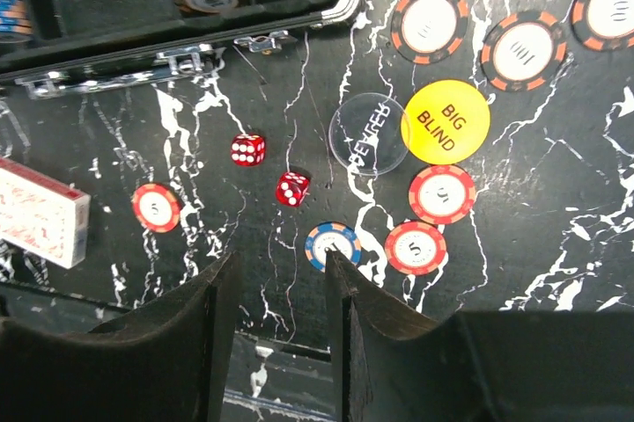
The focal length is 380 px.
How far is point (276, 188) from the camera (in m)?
0.25
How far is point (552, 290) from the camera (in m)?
0.25
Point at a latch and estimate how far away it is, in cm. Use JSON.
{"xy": [265, 44], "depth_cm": 19.5}
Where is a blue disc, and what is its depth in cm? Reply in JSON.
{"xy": [332, 236], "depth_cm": 26.8}
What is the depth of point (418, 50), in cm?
21.2
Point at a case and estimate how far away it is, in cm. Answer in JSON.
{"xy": [109, 44], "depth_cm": 21.2}
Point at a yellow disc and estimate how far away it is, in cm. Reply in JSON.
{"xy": [446, 114], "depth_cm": 22.0}
